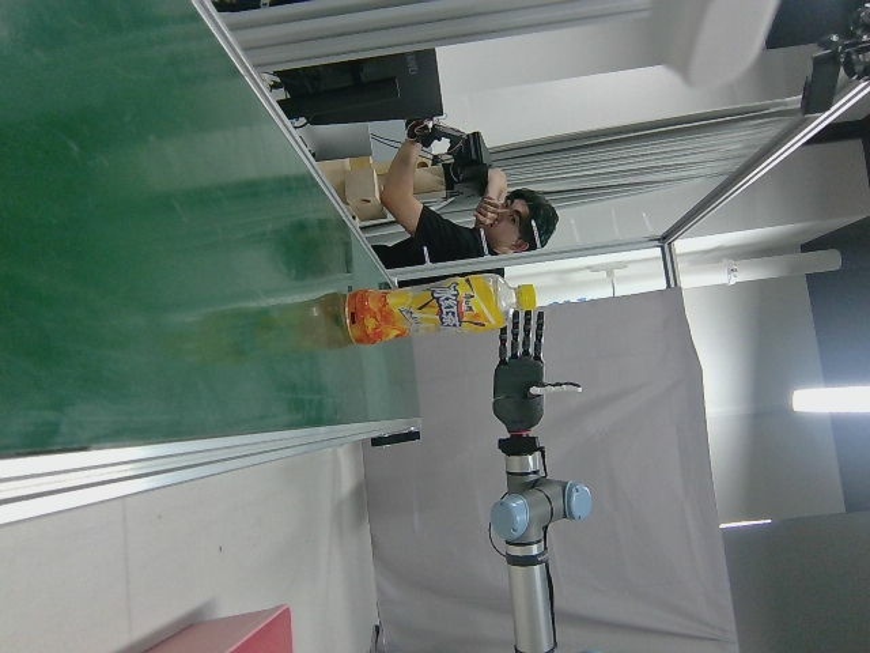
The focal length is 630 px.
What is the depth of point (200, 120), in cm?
35.0
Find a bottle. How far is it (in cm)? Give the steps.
Pixel: (457, 305)
Edges: (438, 281), (443, 331)
Size in the image = √((443 − 438)² + (331 − 281)²) = 50 px
True size ≈ 6.0 cm
Depth = focal length × true size / size in the image = 630 × 6.0 / 50 = 75.6 cm
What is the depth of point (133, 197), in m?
0.263
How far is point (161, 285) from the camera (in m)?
0.279
